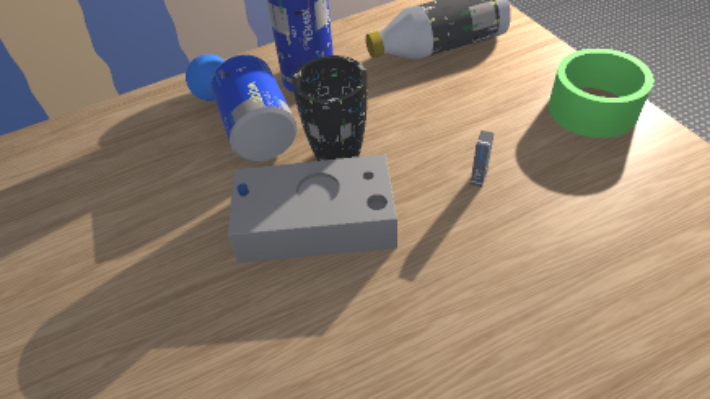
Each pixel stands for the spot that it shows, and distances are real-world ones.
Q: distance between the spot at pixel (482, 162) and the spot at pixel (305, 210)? 17.7 cm.
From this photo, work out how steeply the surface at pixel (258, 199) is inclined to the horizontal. 1 deg.
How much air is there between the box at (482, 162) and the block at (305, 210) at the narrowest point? 8.3 cm.
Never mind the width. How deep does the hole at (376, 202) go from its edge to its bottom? 1.2 cm.
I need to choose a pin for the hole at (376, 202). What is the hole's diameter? 1.9 cm.
